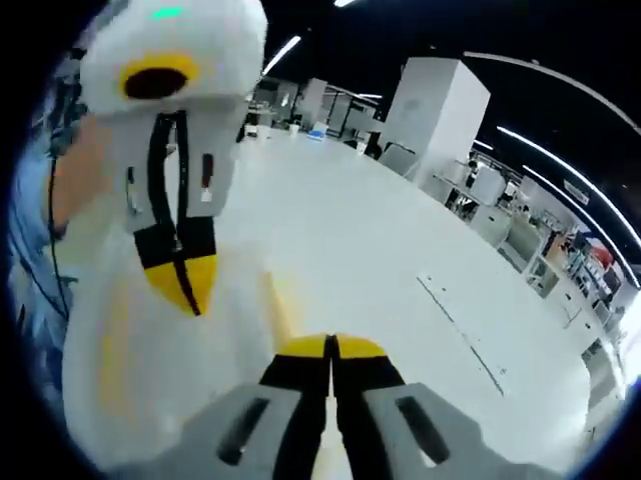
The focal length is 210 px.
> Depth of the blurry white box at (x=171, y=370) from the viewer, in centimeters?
12.7cm
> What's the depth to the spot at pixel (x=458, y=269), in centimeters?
44.8cm
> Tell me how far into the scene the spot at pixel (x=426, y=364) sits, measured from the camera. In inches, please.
8.6in
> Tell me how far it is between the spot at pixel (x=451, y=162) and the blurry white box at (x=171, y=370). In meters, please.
2.914m
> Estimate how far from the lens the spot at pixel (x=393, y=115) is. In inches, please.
116.6in
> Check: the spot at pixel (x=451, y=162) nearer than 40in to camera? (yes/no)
no
